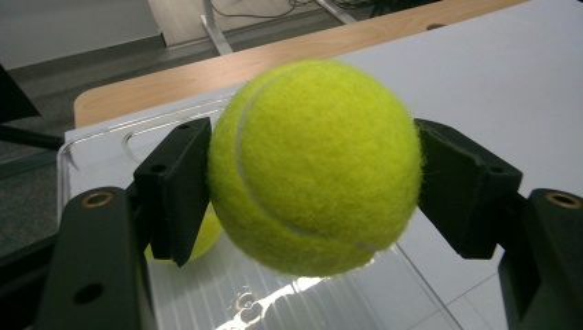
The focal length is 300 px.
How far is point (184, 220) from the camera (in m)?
0.084
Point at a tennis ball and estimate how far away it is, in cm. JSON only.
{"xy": [314, 153], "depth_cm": 8.2}
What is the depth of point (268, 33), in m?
1.762
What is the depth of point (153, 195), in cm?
7.6
